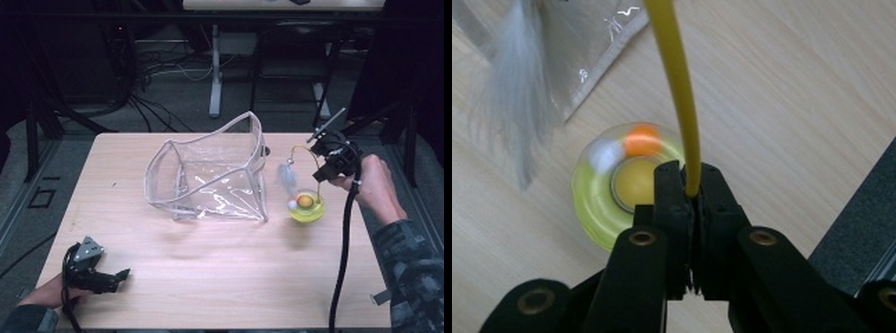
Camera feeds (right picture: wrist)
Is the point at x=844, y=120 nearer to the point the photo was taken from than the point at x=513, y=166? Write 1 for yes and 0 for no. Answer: 0
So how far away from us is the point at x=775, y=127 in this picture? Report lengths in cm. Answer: About 31.7cm.
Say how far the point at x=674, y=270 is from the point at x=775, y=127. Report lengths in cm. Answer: About 26.2cm.
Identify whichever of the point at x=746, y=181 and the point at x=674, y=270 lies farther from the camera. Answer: The point at x=746, y=181.
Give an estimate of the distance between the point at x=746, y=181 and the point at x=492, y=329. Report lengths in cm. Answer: About 27.7cm.
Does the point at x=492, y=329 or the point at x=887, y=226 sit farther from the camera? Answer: The point at x=887, y=226.
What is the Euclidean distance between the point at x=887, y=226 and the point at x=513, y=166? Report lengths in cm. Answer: About 115.0cm.
